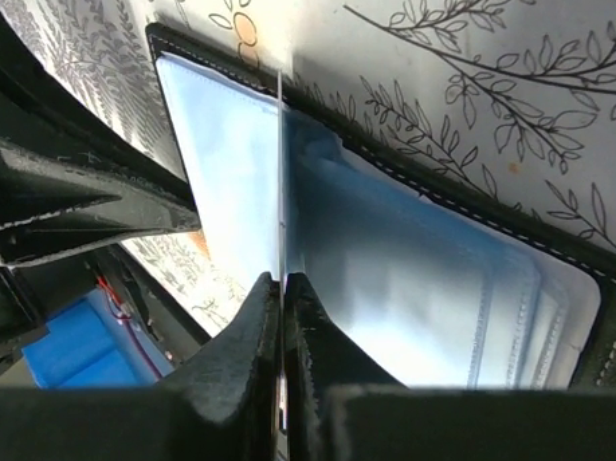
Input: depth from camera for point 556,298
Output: ~11.0 cm
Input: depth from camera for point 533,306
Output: ~11.5 cm
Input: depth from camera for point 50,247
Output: ~22.8 cm
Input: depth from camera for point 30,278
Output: ~49.2 cm
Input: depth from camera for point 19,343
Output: ~48.8 cm
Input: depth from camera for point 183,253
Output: ~31.4 cm
